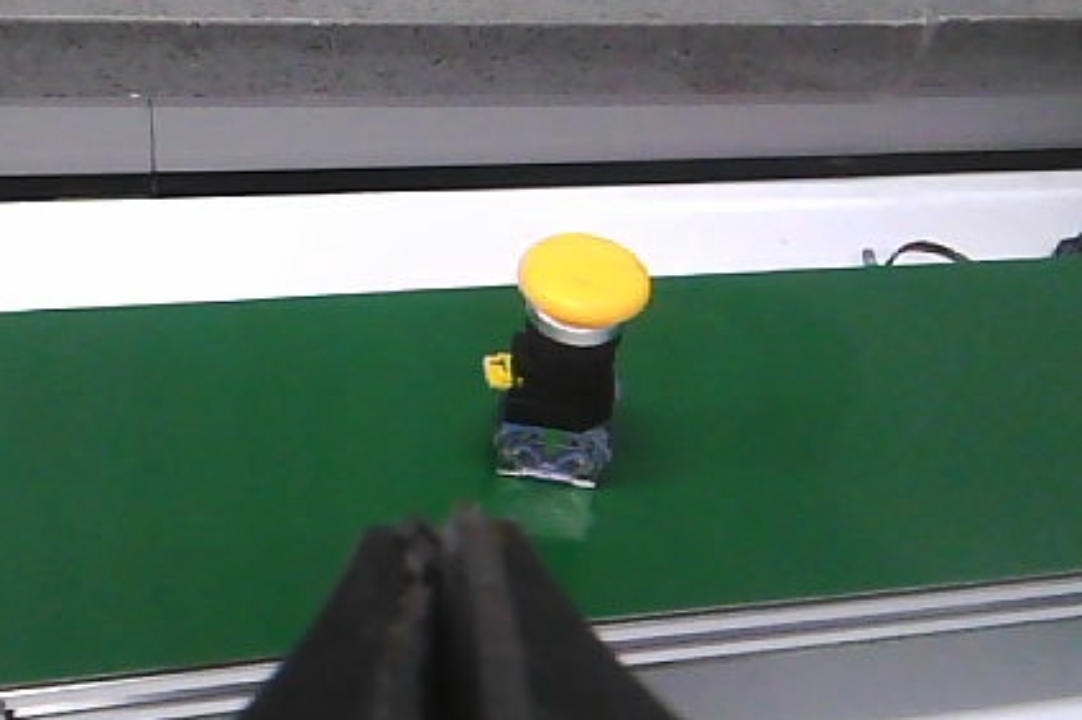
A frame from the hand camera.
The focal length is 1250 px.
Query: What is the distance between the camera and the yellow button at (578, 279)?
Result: ~14.0 in
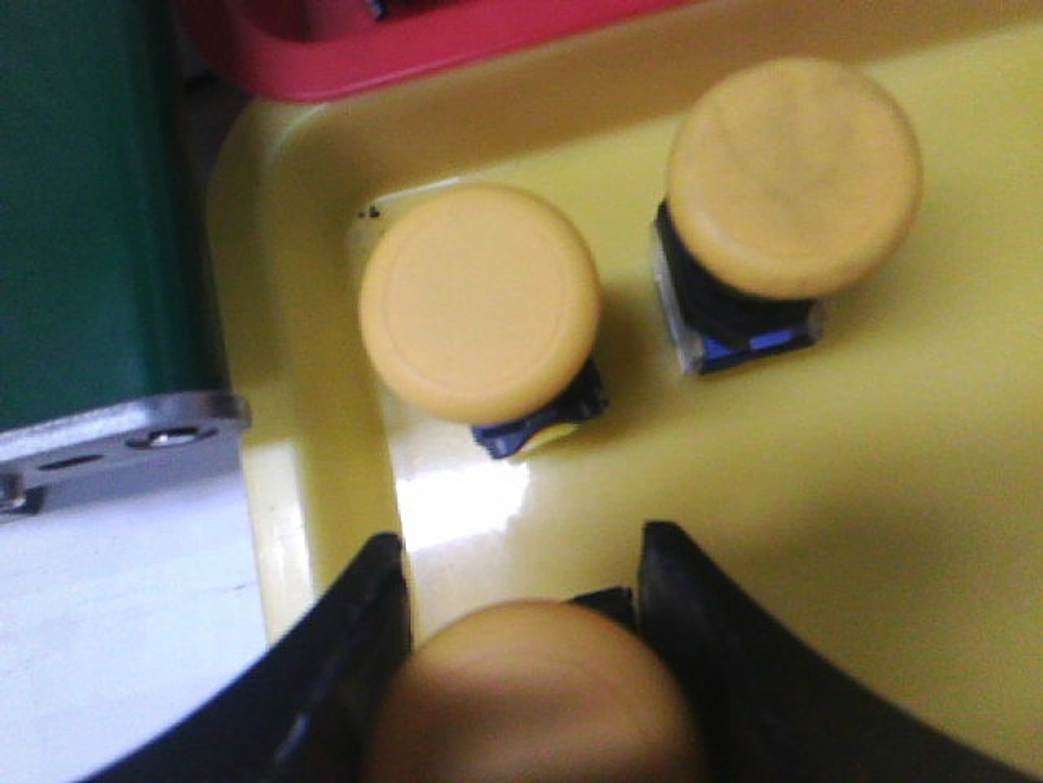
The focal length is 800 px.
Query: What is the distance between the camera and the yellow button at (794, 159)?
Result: ~5.0 in
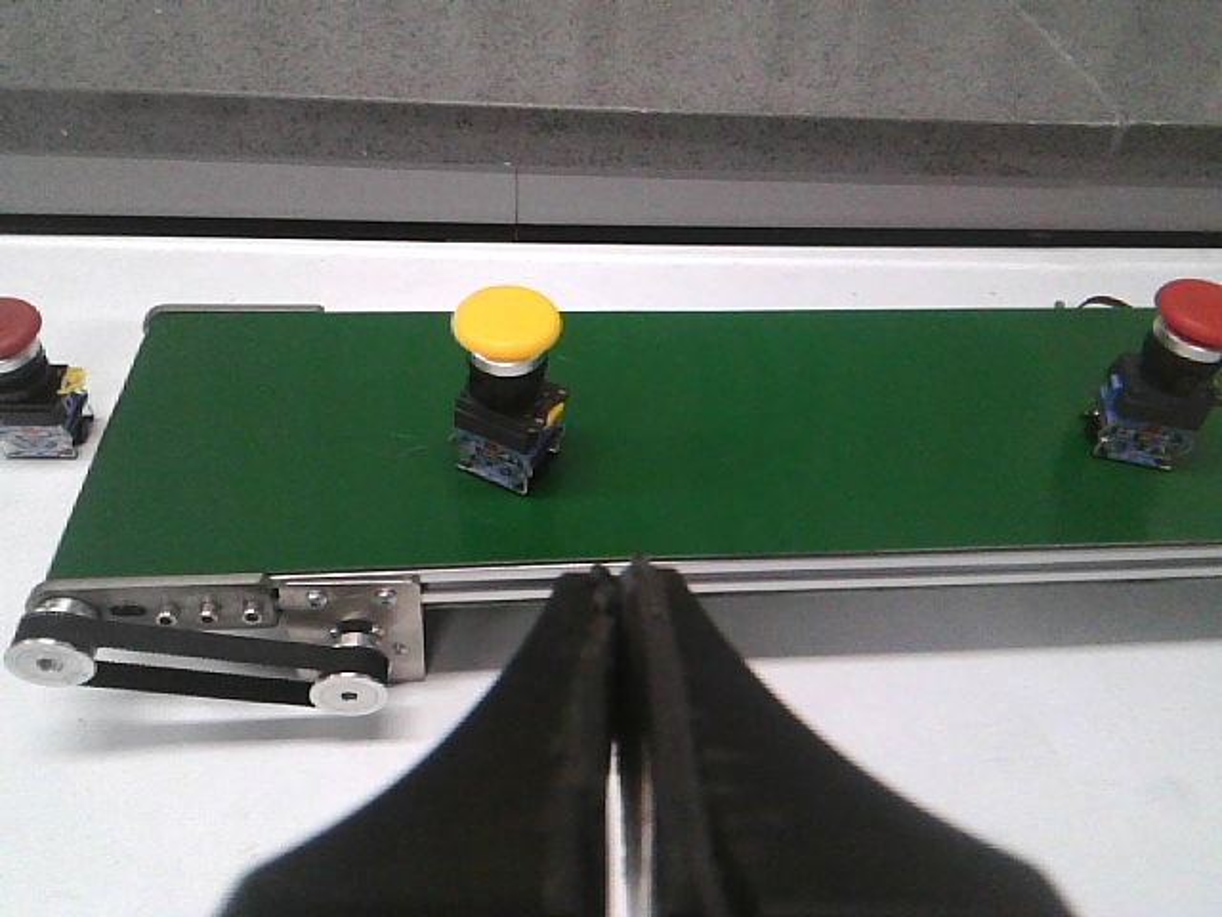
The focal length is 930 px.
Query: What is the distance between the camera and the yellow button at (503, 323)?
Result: ~12.9 in
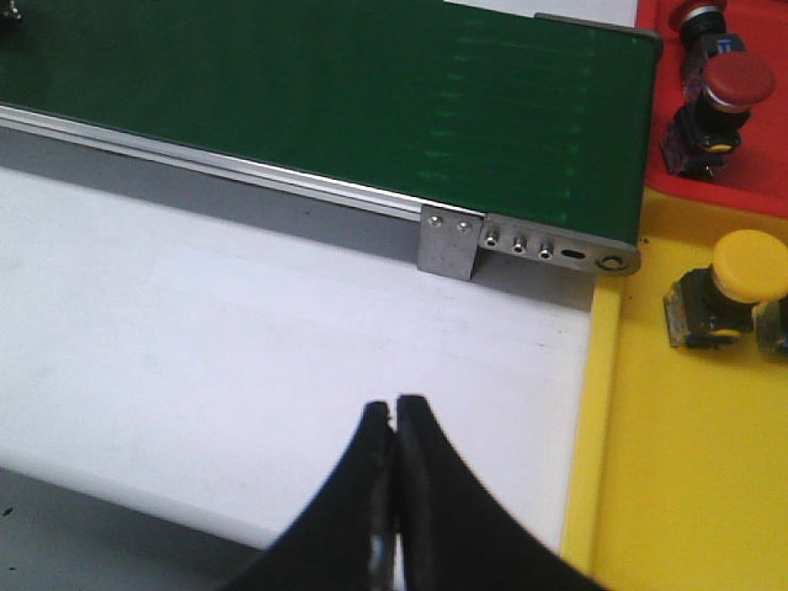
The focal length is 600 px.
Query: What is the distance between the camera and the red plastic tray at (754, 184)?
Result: ~15.8 in
